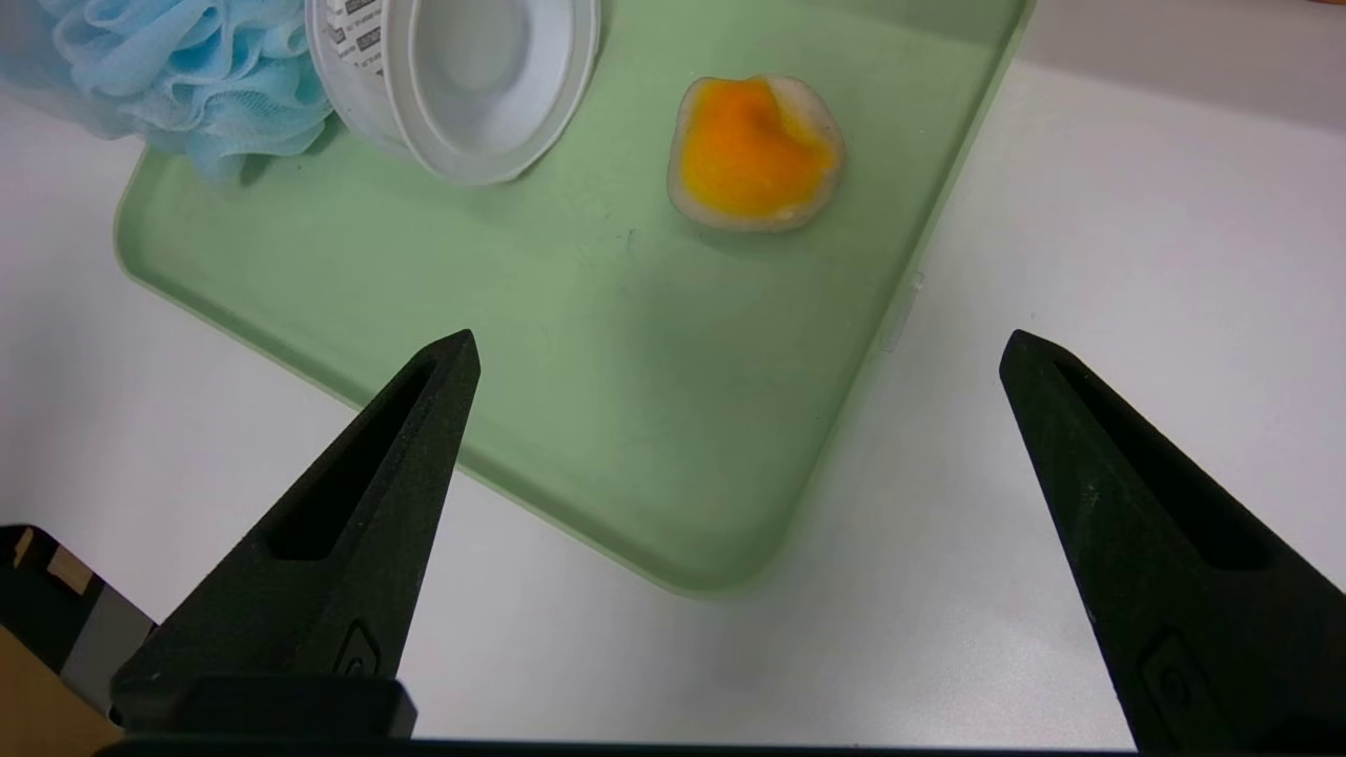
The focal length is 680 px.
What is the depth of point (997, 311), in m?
0.235
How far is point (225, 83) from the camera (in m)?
0.272
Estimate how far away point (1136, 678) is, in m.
0.078
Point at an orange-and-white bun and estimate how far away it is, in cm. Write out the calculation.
Location: (759, 148)
Edge pixels: (672, 149), (843, 156)
Size in the image = sqrt((843 - 672)^2 + (156 - 149)^2) = 171 px
True size: about 5.9 cm
Distance from the camera = focal length * true size / size in the image = 680 * 5.9 / 171 = 23.5 cm
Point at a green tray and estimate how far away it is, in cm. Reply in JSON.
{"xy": [679, 338], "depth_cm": 26.5}
